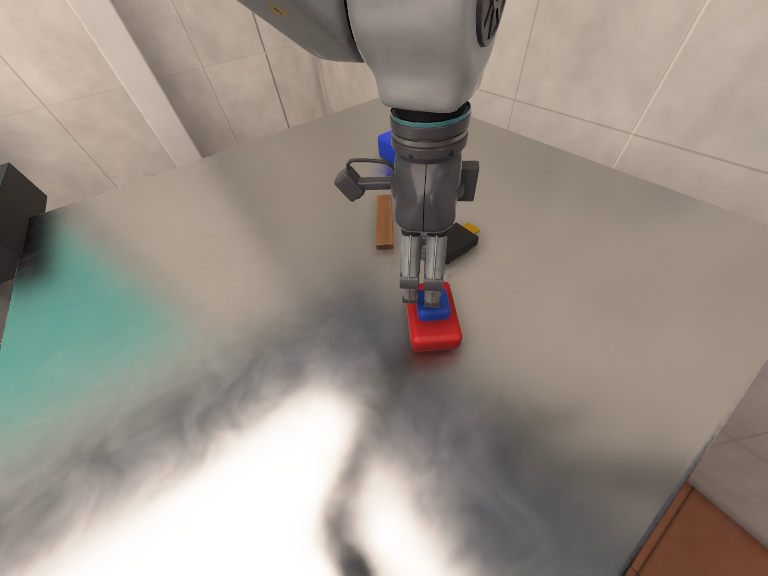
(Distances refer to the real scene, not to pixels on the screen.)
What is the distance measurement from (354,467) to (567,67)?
35.19 inches

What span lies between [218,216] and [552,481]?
0.648 meters

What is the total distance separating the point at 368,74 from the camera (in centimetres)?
123.1

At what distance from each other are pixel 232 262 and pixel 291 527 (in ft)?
1.240

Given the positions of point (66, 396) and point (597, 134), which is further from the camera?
point (597, 134)

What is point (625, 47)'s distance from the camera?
0.561 meters

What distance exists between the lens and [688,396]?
29.3cm

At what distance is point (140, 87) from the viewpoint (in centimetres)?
110.5

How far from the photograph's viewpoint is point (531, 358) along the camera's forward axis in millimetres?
332

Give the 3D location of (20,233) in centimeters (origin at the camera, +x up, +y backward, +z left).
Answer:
(10.7, -56.2, 71.5)

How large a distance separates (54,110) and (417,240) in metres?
1.701

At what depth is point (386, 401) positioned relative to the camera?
0.314 metres

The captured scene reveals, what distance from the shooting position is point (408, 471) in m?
0.271

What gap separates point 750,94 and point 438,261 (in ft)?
2.171

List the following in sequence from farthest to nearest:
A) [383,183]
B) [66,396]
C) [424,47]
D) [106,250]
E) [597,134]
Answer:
[597,134] > [106,250] > [66,396] > [383,183] > [424,47]

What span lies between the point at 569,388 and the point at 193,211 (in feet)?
2.290

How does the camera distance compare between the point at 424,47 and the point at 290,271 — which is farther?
the point at 290,271

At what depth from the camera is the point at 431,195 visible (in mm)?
218

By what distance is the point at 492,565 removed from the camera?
0.746ft

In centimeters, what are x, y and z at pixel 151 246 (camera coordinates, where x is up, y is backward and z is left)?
(7.5, -51.9, 42.2)

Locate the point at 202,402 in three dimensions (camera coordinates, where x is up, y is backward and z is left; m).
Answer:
(-0.132, -0.329, 0.209)

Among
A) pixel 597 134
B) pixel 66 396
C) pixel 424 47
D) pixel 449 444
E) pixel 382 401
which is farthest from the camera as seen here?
pixel 597 134
